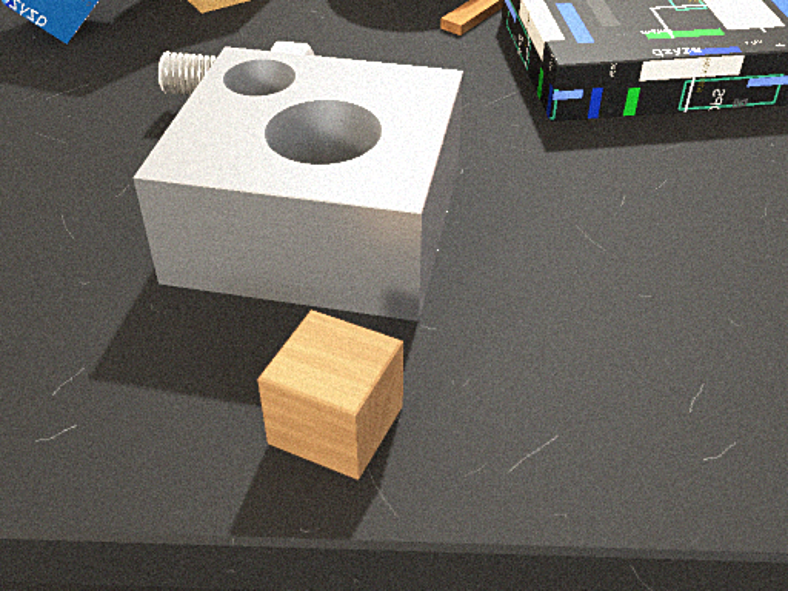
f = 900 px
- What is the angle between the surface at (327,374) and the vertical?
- 90 deg
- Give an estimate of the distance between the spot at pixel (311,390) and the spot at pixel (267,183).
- 0.083 metres
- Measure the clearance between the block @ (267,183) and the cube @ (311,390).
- 0.034 metres
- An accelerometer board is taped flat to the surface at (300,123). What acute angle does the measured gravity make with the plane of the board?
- 0 deg
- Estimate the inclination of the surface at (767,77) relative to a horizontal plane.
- 90 deg
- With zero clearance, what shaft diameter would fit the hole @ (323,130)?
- 0.044 metres
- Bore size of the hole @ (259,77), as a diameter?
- 0.030 metres
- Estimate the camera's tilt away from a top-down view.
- 47 deg
